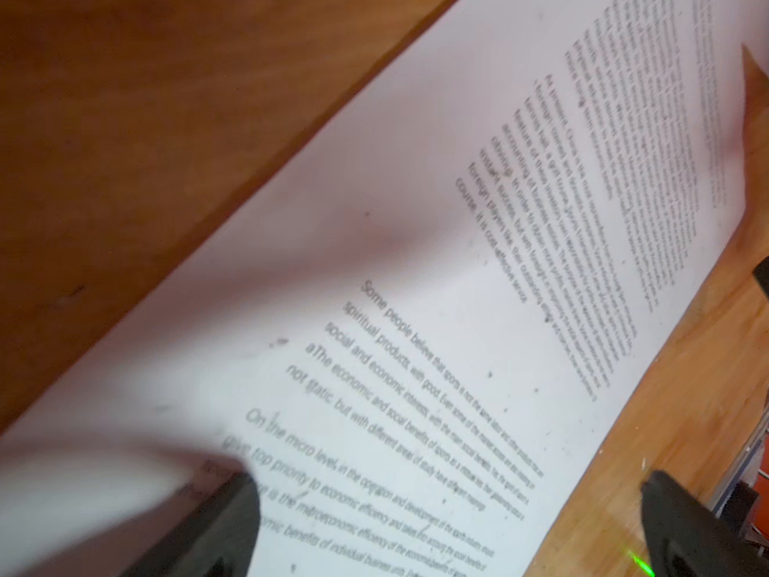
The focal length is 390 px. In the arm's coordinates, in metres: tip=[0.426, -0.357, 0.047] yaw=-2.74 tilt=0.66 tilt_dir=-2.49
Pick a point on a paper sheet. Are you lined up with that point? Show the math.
Paper sheet: pixel (400, 342)
Spot straight below the gripper: (384, 433)
Error right in the image ≈ 0.006 m
Error up in the image ≈ 0.025 m
Image right, in the arm's axes = (cos(yaw), sin(yaw)) = (cos(-2.74), sin(-2.74)) = (-0.920, -0.391)
Image up, in the arm's axes = (-sin(yaw), cos(yaw)) = (0.391, -0.920)
Move = error right · image right + error up · image up = 0.006 · (-0.920, -0.391) + 0.025 · (0.391, -0.920) = (0.004, -0.025) m
New position = tip + move = (0.426, -0.357) + (0.004, -0.025) = (0.430, -0.382) m
Distance to move = √(0.004² + (-0.025)²) = 0.025 m
Lined up (within 0.02 m)? 0.025 ≥ 0.02, so no
